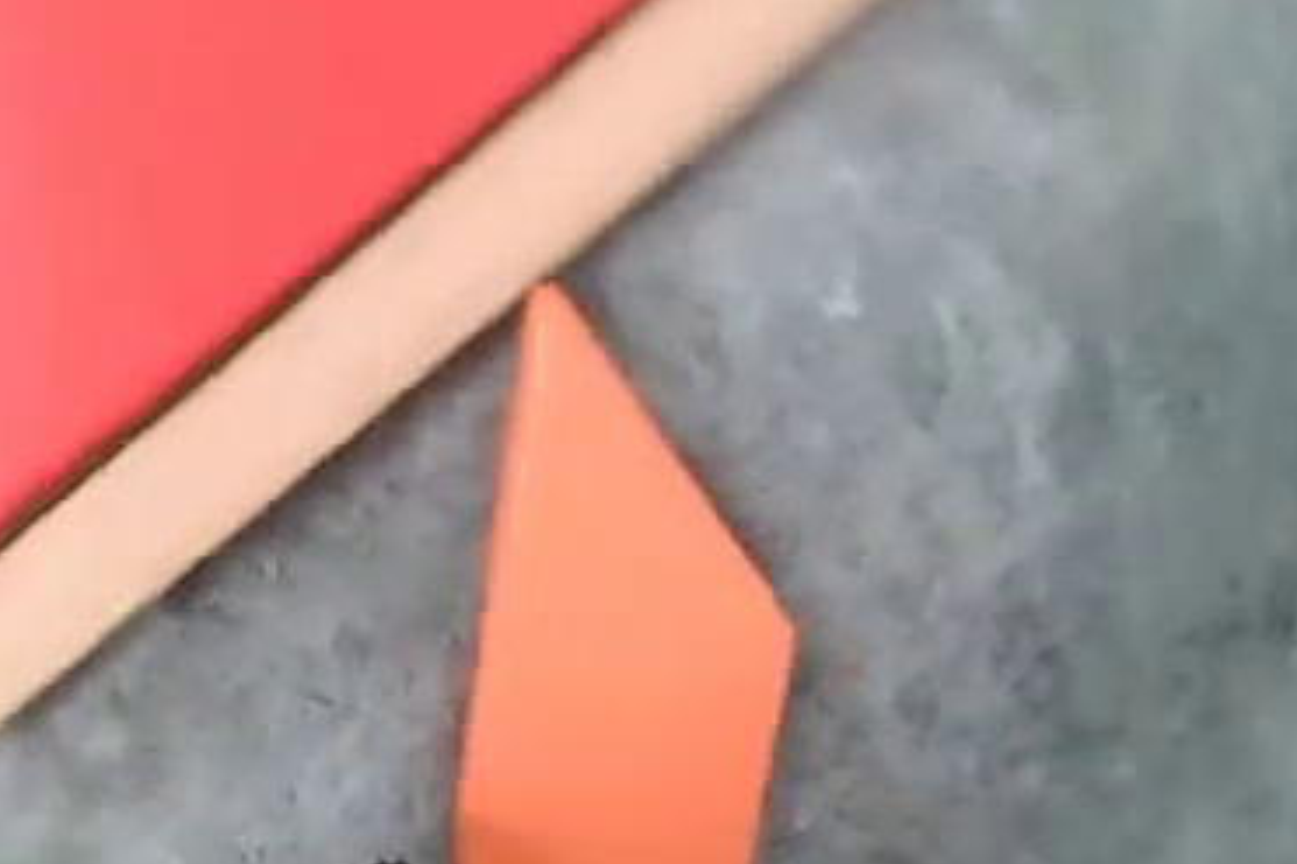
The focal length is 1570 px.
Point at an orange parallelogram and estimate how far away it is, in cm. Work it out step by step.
Position in the image: (620, 746)
Edges: (471, 691), (779, 731)
Apparent size = √((779 − 471)² + (731 − 691)²) = 311 px
Physical size ≈ 2.7 cm
Depth = focal length × physical size ÷ apparent size = 1570 × 2.7 ÷ 311 = 13.6 cm
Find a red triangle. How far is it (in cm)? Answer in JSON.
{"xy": [249, 75], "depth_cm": 11.4}
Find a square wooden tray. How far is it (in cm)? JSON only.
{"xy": [428, 302], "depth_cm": 12.2}
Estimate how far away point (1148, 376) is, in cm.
14.1
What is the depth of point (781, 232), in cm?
13.3
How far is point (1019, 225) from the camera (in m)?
0.14
